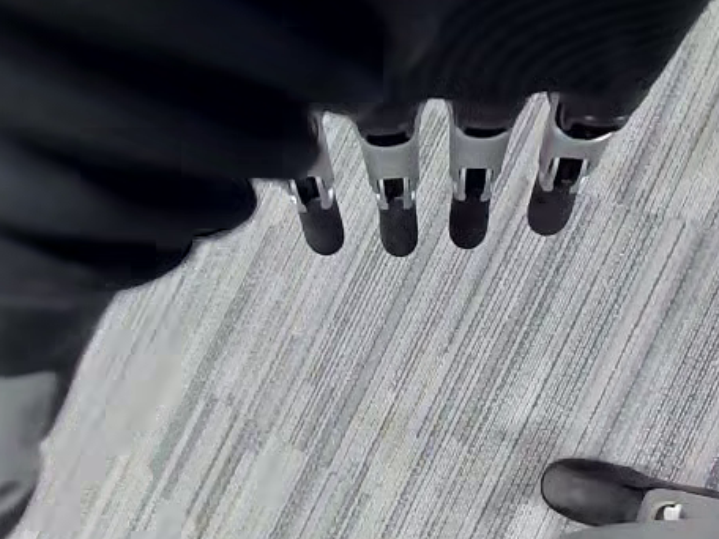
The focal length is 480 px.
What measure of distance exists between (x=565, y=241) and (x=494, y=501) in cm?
35.4

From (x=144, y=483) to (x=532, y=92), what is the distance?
2.975ft

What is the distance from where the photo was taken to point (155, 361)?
33.81 inches

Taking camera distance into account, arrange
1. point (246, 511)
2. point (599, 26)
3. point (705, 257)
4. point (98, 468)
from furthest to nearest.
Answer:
point (98, 468) > point (246, 511) > point (705, 257) > point (599, 26)

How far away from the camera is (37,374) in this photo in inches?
3.81

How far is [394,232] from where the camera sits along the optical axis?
17.8 centimetres

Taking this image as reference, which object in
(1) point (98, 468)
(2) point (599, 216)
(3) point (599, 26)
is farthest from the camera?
(1) point (98, 468)

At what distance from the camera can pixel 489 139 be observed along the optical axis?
13.0 cm

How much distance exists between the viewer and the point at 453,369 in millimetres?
639

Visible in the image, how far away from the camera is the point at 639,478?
20.55 inches

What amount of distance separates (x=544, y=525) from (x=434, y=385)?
218mm

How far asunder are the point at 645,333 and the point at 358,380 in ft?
1.25

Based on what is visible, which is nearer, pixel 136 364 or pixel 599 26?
pixel 599 26

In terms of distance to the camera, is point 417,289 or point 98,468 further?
point 98,468

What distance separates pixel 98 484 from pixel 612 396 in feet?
2.82

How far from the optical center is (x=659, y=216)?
1.990 feet

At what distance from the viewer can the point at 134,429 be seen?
834mm

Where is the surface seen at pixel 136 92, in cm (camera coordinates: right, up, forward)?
(-2.5, 1.9, 5.6)

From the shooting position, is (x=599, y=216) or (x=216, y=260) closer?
(x=599, y=216)

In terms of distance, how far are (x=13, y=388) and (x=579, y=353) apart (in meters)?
0.61

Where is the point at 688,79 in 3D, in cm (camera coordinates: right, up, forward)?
(43.1, 24.7, 64.3)

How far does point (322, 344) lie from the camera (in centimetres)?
72.8

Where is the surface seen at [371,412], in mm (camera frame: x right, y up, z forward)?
(17, -206, 667)
